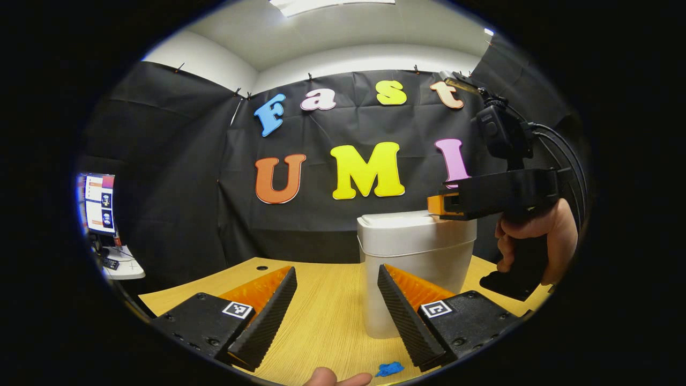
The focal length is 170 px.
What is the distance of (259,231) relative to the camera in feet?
2.56

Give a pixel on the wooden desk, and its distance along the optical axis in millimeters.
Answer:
(321, 321), 298 millimeters

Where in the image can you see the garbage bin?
(415,257)

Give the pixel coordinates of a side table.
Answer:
(126, 265)

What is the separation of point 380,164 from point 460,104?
2.313 ft

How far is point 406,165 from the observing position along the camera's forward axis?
758mm

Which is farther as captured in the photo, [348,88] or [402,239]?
[348,88]

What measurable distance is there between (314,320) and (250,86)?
1.71 m

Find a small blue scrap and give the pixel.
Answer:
(389, 369)

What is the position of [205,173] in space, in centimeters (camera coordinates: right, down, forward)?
(-74.4, -14.7, 71.1)

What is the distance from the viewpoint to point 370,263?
0.21 meters

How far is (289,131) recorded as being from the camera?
34.24 inches

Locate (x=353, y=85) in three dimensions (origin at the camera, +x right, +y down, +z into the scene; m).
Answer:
(0.072, -0.784, 0.843)

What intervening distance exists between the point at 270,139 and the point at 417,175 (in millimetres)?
822

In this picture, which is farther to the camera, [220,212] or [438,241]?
[220,212]

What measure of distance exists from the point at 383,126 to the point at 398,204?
18.05 inches

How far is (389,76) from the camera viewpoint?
2.678ft

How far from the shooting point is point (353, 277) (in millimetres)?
554

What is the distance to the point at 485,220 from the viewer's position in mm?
640

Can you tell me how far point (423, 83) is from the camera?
77.1cm

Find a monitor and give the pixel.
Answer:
(100,202)
